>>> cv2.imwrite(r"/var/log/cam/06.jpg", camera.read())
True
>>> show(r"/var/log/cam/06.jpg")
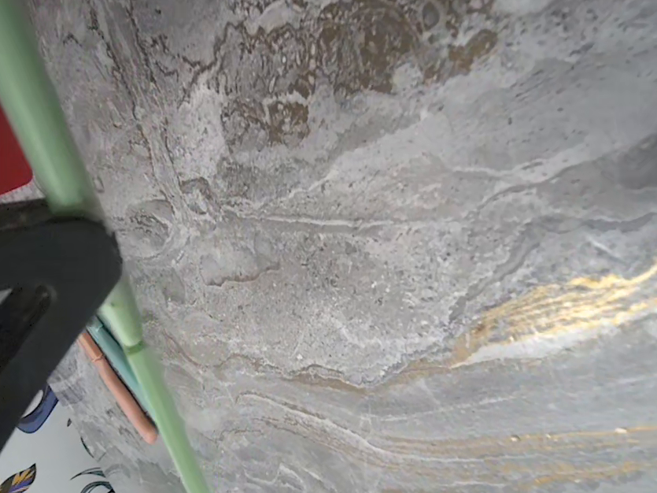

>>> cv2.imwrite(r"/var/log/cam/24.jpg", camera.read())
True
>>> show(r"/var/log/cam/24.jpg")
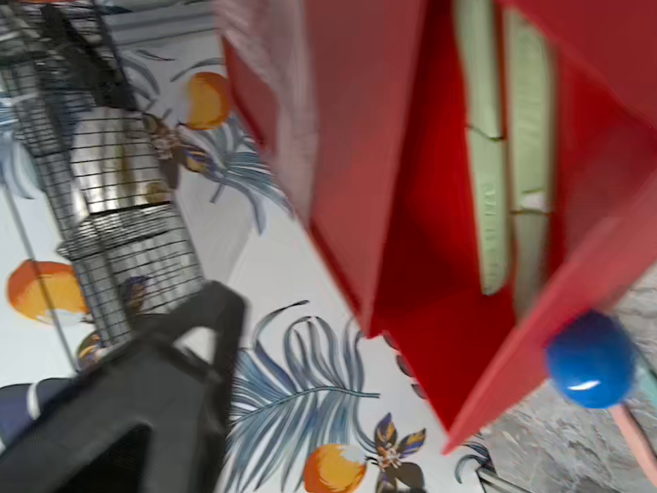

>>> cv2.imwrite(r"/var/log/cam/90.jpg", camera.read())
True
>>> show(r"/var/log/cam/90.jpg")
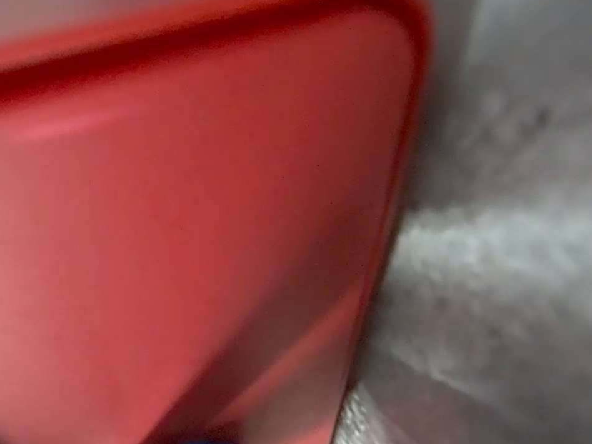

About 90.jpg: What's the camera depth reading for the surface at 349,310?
2.8 inches

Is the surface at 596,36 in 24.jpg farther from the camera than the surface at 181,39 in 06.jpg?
no

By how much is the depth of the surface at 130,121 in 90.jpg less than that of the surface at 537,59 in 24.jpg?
5.1 inches

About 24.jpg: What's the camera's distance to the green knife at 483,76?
7.5 inches

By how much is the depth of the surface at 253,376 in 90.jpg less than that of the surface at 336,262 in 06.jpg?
5.2 inches

